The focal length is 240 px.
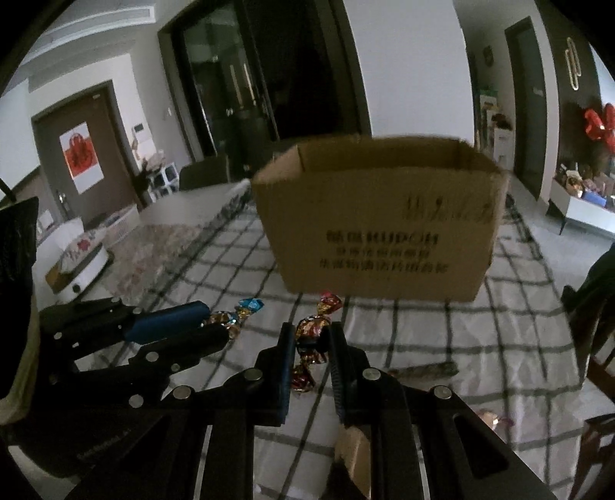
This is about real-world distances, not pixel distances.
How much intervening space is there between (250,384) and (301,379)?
0.049 meters

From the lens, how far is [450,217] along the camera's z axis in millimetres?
167

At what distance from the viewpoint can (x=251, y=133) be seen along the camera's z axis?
1.577 metres

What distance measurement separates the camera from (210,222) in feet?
1.825

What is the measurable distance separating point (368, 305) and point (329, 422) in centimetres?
13.5

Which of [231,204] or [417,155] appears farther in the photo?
[231,204]

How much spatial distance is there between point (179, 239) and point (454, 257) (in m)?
0.571

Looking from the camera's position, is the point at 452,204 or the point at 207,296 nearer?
the point at 452,204

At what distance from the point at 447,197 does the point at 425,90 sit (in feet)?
3.980

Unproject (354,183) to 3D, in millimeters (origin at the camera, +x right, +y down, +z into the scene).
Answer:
(33, -63, 176)

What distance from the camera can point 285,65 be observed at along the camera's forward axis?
3.792 feet

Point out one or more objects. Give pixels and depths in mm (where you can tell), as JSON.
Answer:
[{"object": "pale wrapped sweet", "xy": [496, 417]}, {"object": "long dark snack stick", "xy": [427, 370], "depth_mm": 170}, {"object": "open brown cardboard box", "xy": [381, 227], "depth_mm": 195}]

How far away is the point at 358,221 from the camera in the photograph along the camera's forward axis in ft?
0.652

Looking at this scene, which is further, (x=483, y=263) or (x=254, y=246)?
(x=254, y=246)

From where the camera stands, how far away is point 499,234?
0.969 ft

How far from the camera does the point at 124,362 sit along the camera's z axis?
0.813ft

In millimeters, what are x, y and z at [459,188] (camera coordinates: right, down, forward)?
(113, -58, 149)

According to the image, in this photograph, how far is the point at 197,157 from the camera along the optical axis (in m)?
1.777
